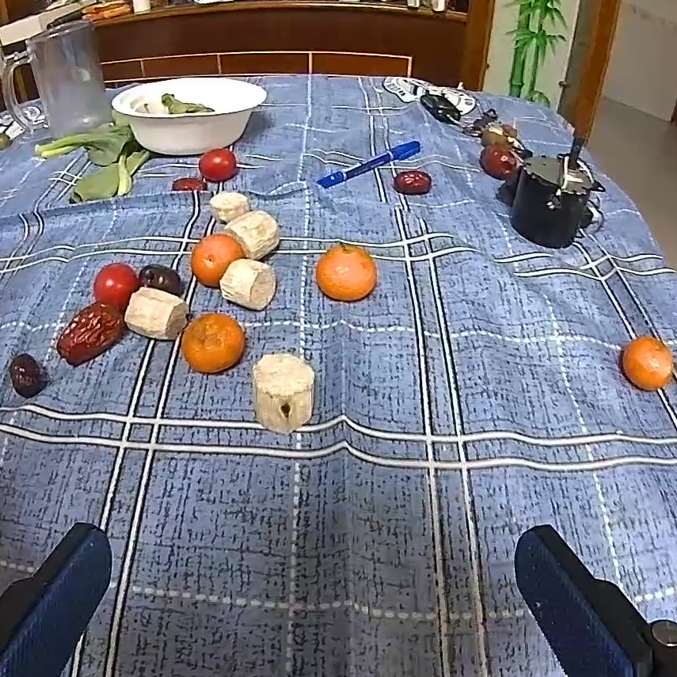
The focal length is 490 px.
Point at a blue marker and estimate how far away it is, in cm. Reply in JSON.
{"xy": [410, 148], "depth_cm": 42.4}
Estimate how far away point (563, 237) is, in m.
0.32
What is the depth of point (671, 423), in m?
0.23
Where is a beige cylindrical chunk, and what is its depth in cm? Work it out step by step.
Pixel: (283, 380)
Edge pixels: (283, 353), (283, 432)
Span in the image = 432 - 353 = 79 px
Actual span ≈ 3.8 cm
Depth = focal length * actual span / span in the image = 490 * 3.8 / 79 = 23.6 cm
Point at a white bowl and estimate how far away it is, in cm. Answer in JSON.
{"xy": [208, 130], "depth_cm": 39.0}
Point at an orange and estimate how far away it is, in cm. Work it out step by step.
Pixel: (344, 269)
Edge pixels: (315, 272), (376, 272)
Span in the image = 376 - 315 = 61 px
Actual span ≈ 3.6 cm
Depth = focal length * actual span / span in the image = 490 * 3.6 / 61 = 28.9 cm
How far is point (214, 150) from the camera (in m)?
0.38
